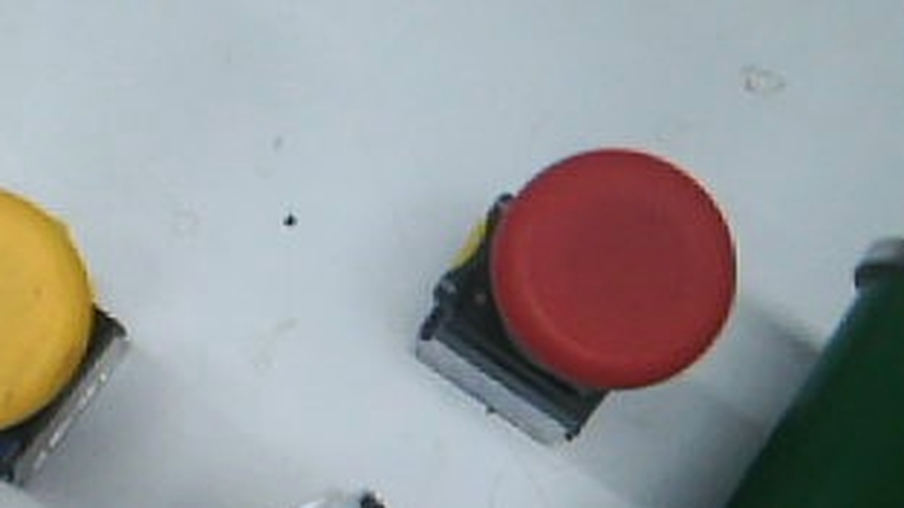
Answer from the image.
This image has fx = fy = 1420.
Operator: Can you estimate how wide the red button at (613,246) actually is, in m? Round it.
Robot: roughly 0.04 m
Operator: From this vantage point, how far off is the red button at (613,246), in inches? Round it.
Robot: Roughly 9 in from the viewpoint.
